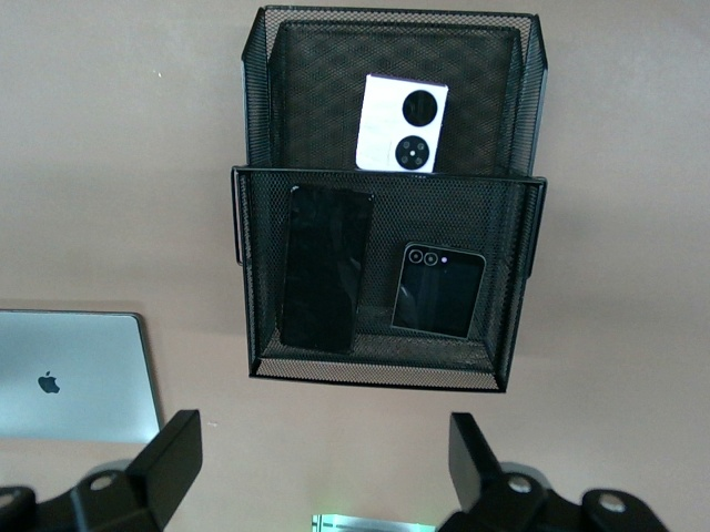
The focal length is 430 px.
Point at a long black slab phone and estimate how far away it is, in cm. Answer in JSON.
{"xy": [324, 267], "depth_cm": 38.3}
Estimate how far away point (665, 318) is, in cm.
52.8
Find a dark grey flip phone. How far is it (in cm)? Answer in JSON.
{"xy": [438, 290], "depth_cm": 38.3}
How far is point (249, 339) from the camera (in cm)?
39.9
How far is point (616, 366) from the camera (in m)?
0.56
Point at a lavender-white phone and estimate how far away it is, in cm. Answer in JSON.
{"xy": [402, 123], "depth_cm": 39.3}
